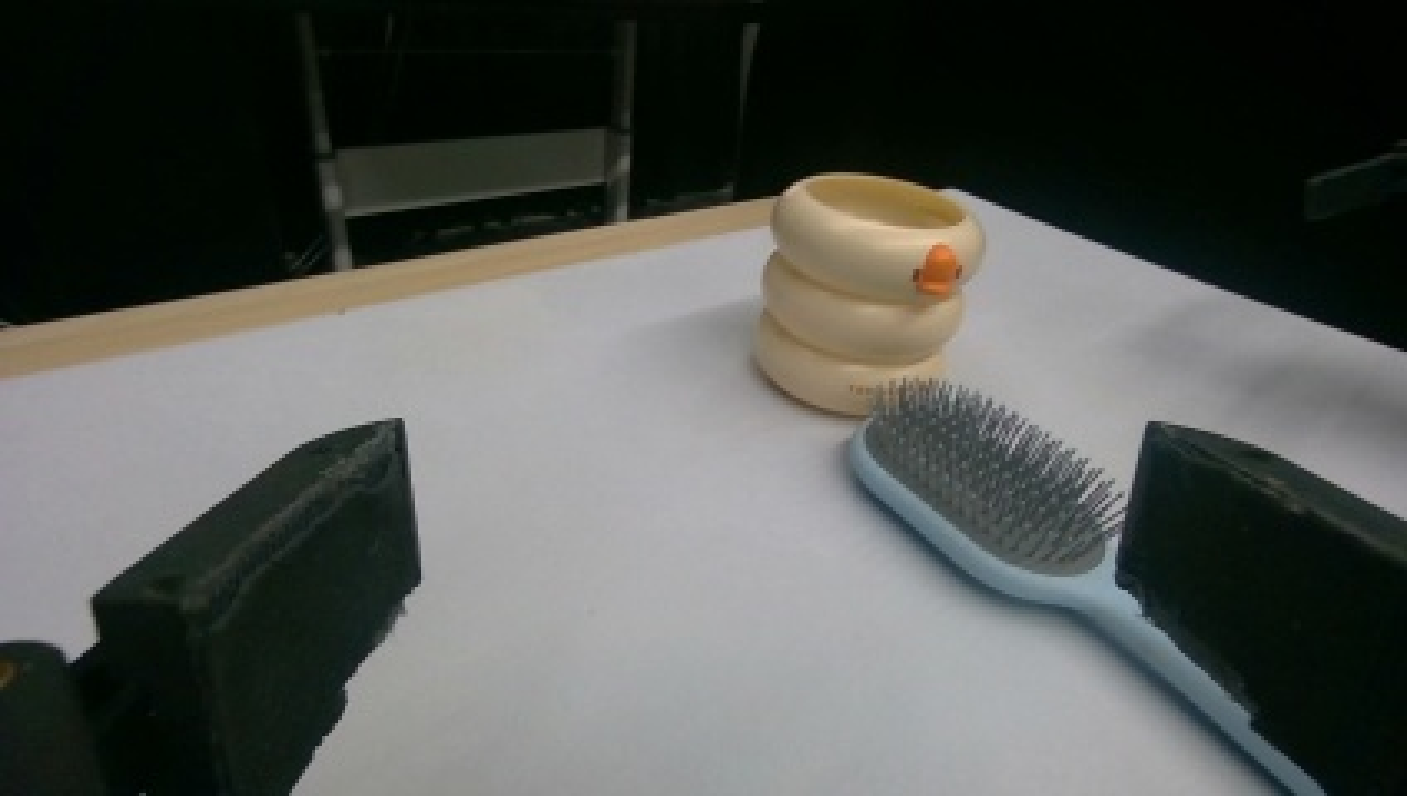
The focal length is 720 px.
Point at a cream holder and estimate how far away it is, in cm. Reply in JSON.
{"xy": [881, 243], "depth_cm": 31.4}
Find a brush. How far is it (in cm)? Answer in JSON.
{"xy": [1000, 492], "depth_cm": 28.4}
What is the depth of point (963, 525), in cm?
27.2
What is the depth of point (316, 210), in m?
1.596
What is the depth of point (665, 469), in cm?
31.3
